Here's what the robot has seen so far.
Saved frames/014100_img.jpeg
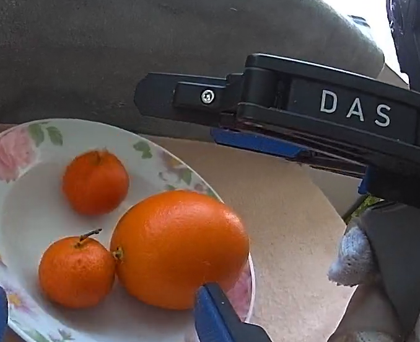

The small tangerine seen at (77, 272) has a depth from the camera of 159 millimetres.
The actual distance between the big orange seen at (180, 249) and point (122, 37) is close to 137 millimetres.
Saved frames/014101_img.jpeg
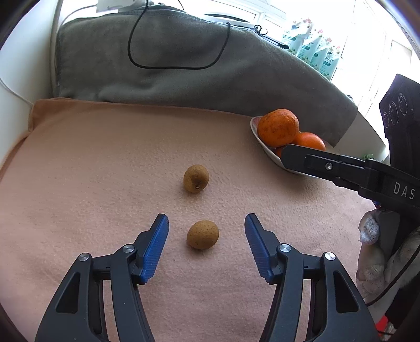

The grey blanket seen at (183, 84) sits 246 millimetres from the camera.
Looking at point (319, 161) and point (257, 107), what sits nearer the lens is point (319, 161).
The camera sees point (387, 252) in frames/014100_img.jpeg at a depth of 136 millimetres.
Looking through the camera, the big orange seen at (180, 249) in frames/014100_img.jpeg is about 179 millimetres away.
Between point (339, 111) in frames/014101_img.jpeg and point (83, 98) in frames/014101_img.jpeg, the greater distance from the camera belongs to point (339, 111) in frames/014101_img.jpeg.
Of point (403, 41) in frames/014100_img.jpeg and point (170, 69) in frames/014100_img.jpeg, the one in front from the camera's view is point (403, 41) in frames/014100_img.jpeg.
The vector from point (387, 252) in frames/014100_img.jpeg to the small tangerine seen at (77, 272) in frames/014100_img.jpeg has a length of 133 millimetres.
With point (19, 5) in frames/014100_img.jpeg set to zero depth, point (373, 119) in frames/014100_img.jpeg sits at -67 millimetres.
